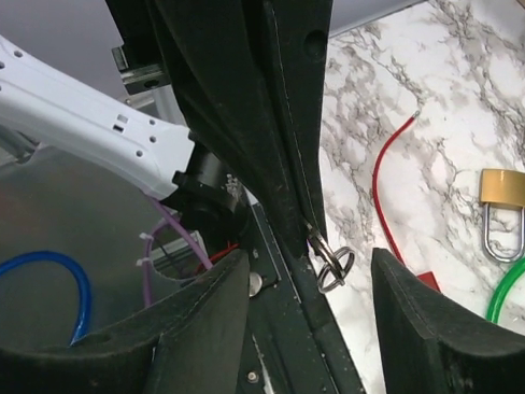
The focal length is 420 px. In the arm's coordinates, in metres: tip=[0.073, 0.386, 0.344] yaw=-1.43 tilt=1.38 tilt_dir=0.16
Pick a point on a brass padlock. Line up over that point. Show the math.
Brass padlock: at (504, 188)
Spot straight below the gripper: (358, 376)
Error right in the picture ≈ 0.181 m
Error up in the picture ≈ 0.196 m
Picture right, in the arm's axes = (cos(yaw), sin(yaw)) = (cos(-1.43), sin(-1.43)) = (0.140, -0.990)
Picture up, in the arm's axes = (-sin(yaw), cos(yaw)) = (0.990, 0.140)
Move = error right · picture right + error up · picture up = 0.181 · (0.140, -0.990) + 0.196 · (0.990, 0.140) = (0.219, -0.152) m
New position = tip + move = (0.073, 0.386) + (0.219, -0.152) = (0.292, 0.234) m
Length of the move = √(0.219² + (-0.152)²) = 0.267 m
Lined up before the move (within 0.02 m)? 0.267 ≥ 0.02, so no
